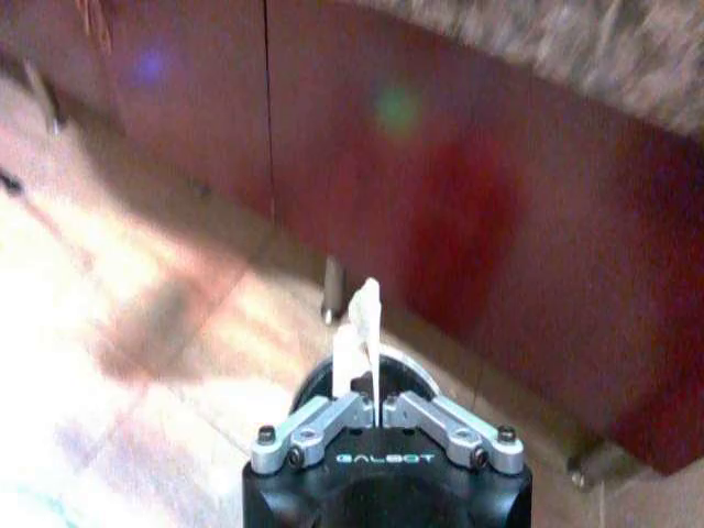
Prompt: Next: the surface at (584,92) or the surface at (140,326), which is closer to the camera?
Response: Closer: the surface at (584,92)

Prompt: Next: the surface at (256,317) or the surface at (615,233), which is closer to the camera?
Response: Closer: the surface at (615,233)

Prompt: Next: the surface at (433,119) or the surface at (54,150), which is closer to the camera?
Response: Closer: the surface at (433,119)

